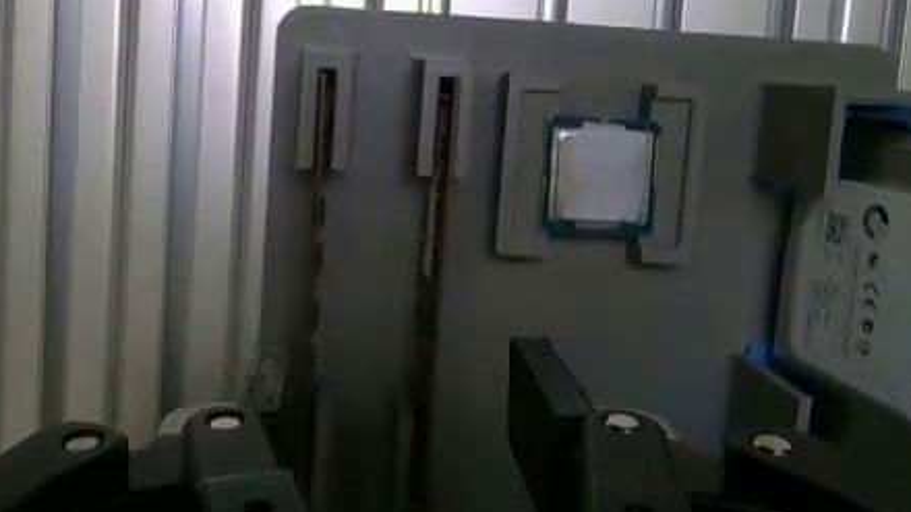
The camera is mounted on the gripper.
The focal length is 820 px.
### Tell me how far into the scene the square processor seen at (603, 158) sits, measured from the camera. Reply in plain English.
The square processor seen at (603, 158) has a depth from the camera of 255 mm.

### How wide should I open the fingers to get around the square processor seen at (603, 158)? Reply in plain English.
The estimated width of the square processor seen at (603, 158) is 33 mm.

